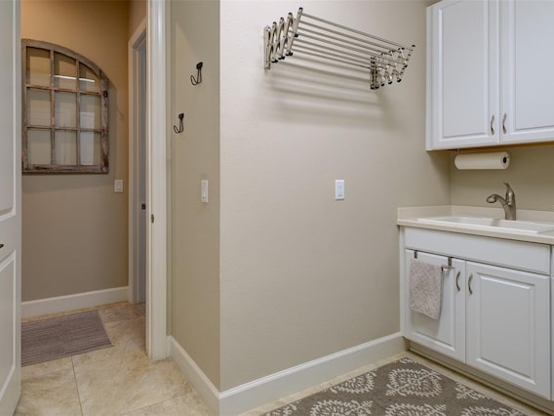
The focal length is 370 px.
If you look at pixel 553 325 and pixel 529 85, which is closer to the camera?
pixel 553 325

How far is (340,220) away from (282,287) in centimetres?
52

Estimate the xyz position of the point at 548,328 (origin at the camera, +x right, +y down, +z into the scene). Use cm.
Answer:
(125, 55, 169)

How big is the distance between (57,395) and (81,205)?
1733mm

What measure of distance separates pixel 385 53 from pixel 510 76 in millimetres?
711

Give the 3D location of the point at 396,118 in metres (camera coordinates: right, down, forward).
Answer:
(0.75, -0.56, 2.31)

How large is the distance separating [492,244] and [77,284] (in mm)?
3183

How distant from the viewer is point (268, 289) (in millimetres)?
1825

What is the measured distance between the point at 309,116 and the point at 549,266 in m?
1.33

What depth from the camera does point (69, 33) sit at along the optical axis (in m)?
3.10

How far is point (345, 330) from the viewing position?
83.6 inches

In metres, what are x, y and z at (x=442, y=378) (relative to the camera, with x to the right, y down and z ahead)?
(0.93, 0.96, 2.07)

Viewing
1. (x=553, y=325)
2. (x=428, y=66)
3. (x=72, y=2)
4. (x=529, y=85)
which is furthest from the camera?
(x=72, y=2)

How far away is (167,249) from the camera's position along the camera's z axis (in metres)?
2.32

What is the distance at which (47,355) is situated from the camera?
234 cm

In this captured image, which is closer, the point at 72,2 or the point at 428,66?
the point at 428,66

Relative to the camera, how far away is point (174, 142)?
2245mm

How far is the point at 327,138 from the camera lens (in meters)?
1.99

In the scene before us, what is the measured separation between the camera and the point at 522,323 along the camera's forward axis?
178 centimetres

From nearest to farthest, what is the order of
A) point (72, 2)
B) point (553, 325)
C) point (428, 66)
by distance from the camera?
point (553, 325) → point (428, 66) → point (72, 2)

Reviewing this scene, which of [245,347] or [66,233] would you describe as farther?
[66,233]

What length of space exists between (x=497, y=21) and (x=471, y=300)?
5.15 ft

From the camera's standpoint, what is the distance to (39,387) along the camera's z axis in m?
1.98
